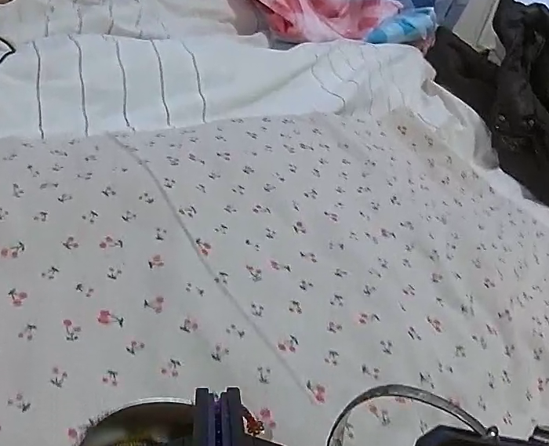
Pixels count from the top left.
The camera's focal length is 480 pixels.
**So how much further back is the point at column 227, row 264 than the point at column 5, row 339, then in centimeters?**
13.0 cm.

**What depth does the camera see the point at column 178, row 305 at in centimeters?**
33.4 cm.

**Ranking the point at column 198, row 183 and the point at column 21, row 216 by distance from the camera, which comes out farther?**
The point at column 198, row 183.

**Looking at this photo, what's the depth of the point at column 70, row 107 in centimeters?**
52.1 cm.

